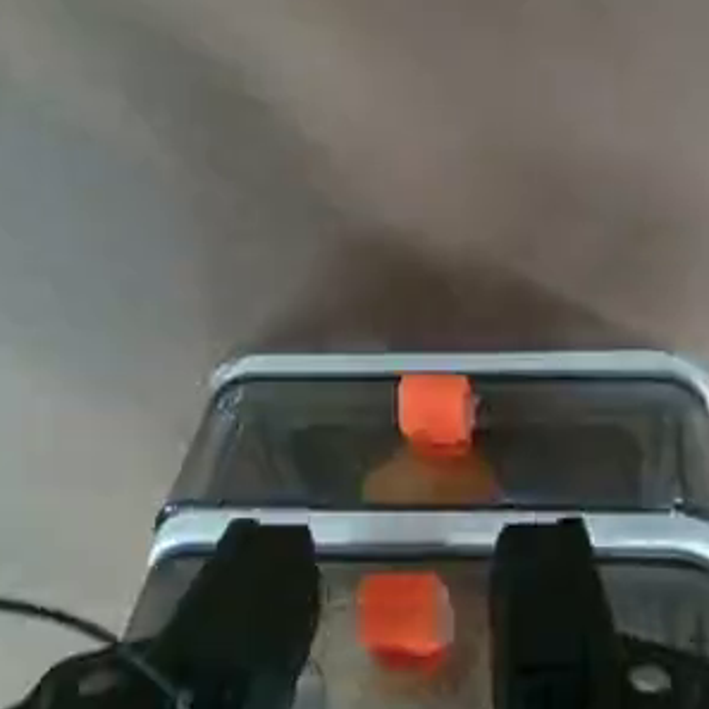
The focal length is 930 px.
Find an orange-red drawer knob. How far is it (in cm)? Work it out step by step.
Pixel: (409, 621)
Edge pixels: (356, 621), (452, 621)
Size in the image = 452 - 356 = 96 px
True size ≈ 1.8 cm
Distance = focal length × true size / size in the image = 930 × 1.8 / 96 = 17.4 cm
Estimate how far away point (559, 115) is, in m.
0.190
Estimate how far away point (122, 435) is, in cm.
26.7
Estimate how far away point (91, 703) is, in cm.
9.4
